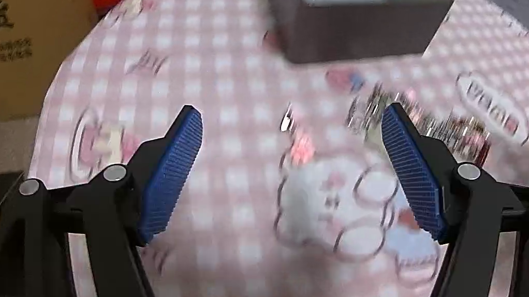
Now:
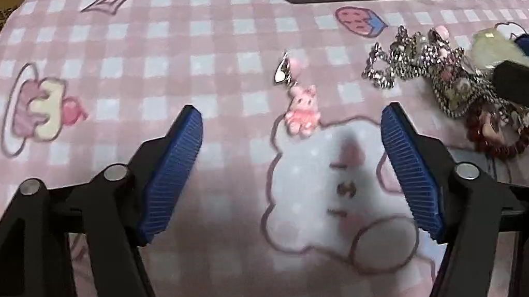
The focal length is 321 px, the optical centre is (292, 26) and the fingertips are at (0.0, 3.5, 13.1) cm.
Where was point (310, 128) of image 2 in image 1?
[307, 160]
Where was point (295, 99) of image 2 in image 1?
[296, 140]
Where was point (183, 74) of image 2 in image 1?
[214, 123]
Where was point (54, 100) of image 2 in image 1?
[114, 141]
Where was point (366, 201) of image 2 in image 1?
[346, 212]
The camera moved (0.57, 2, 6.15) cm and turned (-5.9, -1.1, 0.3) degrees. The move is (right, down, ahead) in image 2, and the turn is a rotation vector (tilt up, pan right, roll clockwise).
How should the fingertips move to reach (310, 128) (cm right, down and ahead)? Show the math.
Match in image 1: (307, 160)
Lens distortion: small
Corrected for the turn = (307, 160) rotated by (5.9, 1.1, -0.3) degrees = (313, 123)
Parallax in y = 123 − 128 = -5 px, too small to triangulate
Estimated depth ≈ 14.0 cm
Right of the camera ≈ 0.8 cm
Down from the camera ≈ 4.6 cm
From the fingertips = (right, down, depth) − fingertips = (0.8, 4.6, 14.0) − (0.0, 3.5, 13.1) = (0.8, 1.1, 0.9) cm
Between the fingers? maybe
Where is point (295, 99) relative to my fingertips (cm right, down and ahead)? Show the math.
Match in image 1: (296, 140)
Lens distortion: small
Corrected for the turn = (296, 140) rotated by (5.9, 1.1, -0.3) degrees = (302, 104)
Parallax in x = 302 − 295 = 7 px, too small to triangulate
Estimated depth ≈ 14.9 cm
Right of the camera = (x − centre x) × depth ÷ focal length = (295 − 292) × 14.9 ÷ 321 = 0.1 cm
Down from the camera = (y − centre y) × depth ÷ focal length = (99 − 26) × 14.9 ÷ 321 = 3.4 cm
From the fingertips = (right, down, depth) − fingertips = (0.1, 3.4, 14.9) − (0.0, 3.5, 13.1) = (0.1, -0.1, 1.8) cm
Between the fingers? no
